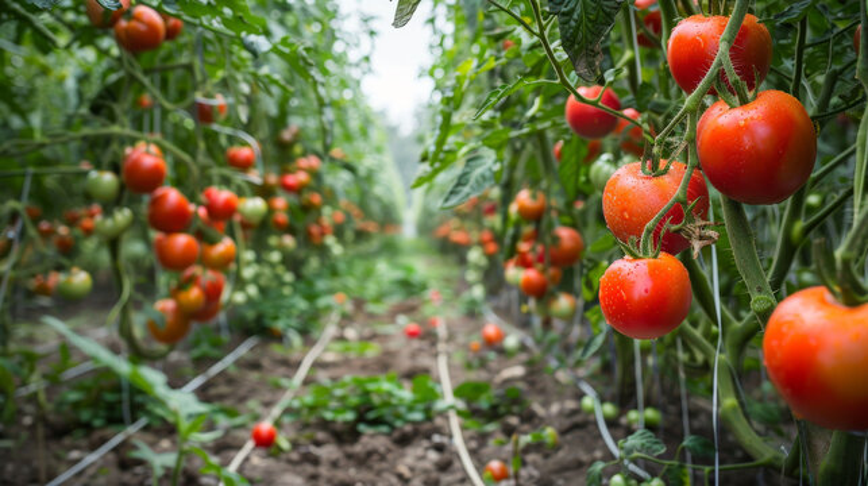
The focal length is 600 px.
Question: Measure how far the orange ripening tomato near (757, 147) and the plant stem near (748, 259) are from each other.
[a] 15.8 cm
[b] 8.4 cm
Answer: [b] 8.4 cm

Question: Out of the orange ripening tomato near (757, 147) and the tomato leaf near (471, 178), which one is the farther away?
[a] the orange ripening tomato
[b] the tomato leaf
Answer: [b] the tomato leaf

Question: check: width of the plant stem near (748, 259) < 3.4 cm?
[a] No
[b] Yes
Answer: [b] Yes

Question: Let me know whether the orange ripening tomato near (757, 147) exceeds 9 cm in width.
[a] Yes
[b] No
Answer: [b] No

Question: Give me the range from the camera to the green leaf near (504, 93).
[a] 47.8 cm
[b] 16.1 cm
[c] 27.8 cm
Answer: [a] 47.8 cm

